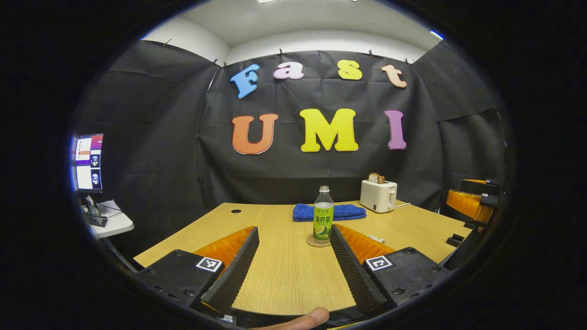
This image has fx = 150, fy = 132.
Q: Distance of point (332, 142) from the lens? No need to be exact.
A: 0.80 meters
Q: camera to point (241, 61) distance pls
No need to be exact.
A: 0.89 meters
Q: From the camera, how far is point (213, 88)? No need to be exact.
A: 0.86 meters
Q: Judge whether point (301, 223) lies more than 0.32 meters away from the camera.
A: yes
Q: What distance separates point (263, 192) from the camera? No need to be exact.
A: 0.83 meters
Q: From this vantage point, how far off is point (318, 130)? No need to be exact.
A: 0.81 meters
Q: What's the distance from my viewpoint to point (357, 141)? No need to be exact.
A: 0.80 meters
